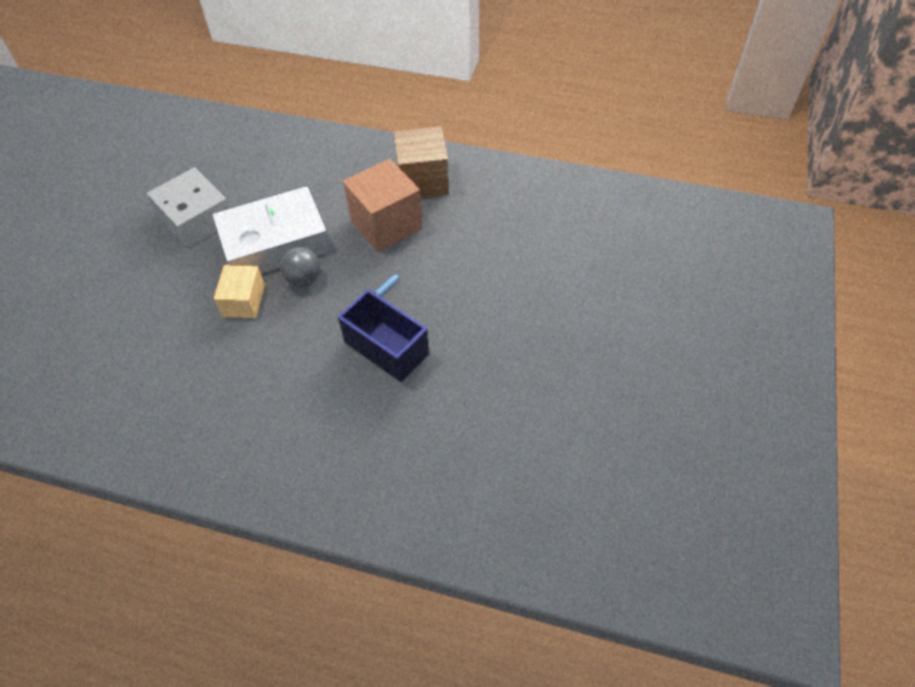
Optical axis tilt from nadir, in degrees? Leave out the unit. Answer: 35
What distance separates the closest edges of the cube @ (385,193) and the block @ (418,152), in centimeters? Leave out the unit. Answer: 0.6
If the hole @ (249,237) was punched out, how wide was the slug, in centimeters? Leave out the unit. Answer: 2.4
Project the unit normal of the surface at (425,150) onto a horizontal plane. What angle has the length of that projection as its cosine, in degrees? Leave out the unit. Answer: 90
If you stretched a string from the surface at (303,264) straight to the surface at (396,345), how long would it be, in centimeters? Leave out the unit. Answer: 13.4
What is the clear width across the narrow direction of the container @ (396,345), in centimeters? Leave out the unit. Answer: 4.0
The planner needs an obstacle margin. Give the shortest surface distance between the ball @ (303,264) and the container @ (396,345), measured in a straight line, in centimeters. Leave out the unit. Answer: 7.3
